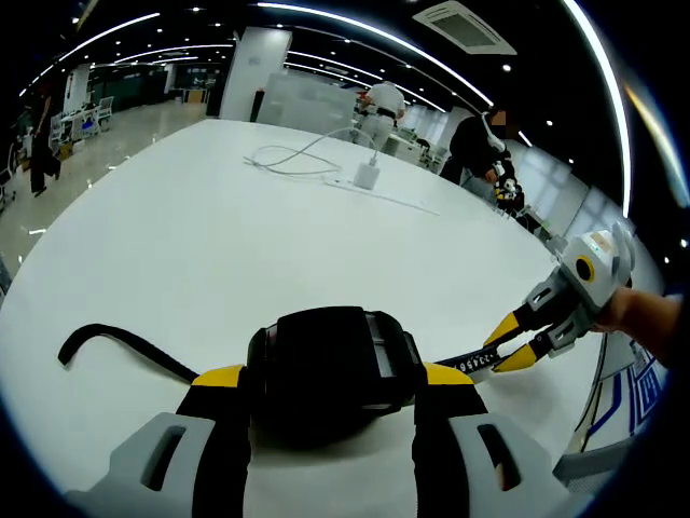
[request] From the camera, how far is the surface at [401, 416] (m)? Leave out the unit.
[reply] 0.142
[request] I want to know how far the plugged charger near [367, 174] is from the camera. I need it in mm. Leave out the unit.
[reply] 445
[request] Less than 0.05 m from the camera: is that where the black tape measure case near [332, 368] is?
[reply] No
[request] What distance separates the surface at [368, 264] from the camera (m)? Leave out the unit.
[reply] 0.271
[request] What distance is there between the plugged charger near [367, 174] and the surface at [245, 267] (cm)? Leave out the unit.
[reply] 33.7
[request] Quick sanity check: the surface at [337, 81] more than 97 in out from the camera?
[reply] Yes
